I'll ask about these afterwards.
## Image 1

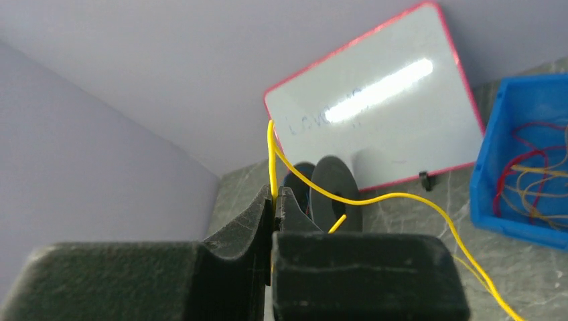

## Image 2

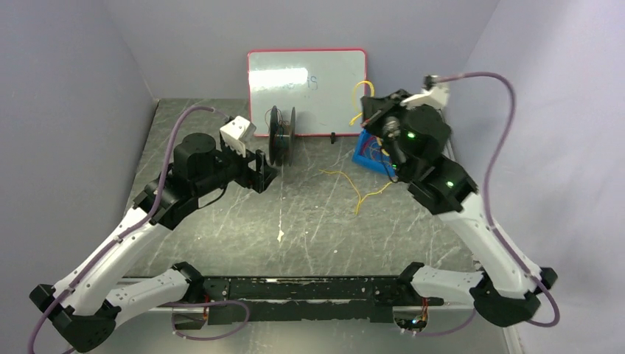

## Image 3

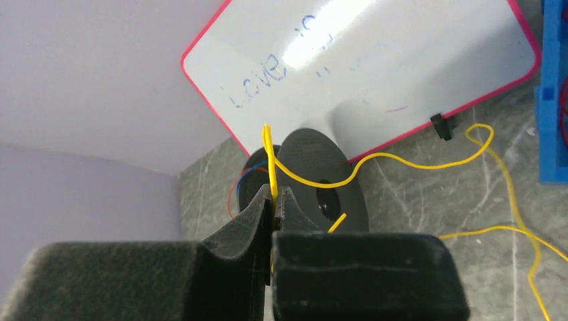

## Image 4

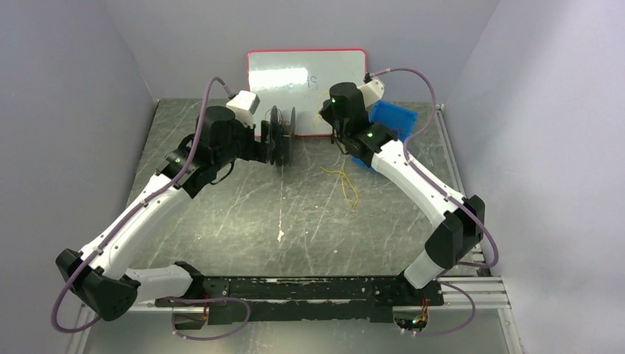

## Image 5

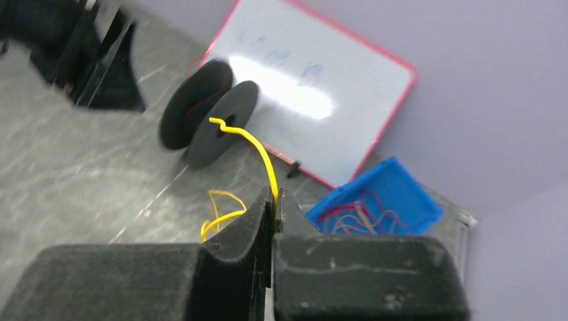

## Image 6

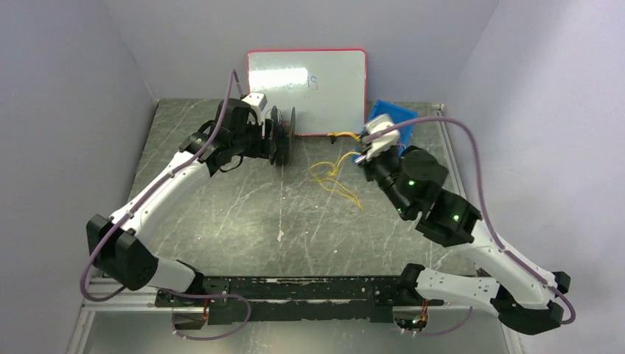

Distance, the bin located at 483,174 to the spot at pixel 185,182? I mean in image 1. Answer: Just about 32.7 in.
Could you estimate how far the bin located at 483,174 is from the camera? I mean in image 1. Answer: Looks like 16.9 in.
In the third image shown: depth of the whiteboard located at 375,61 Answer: Maybe 14.6 in.
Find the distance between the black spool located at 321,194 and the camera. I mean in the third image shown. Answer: I'd estimate 14.5 in.
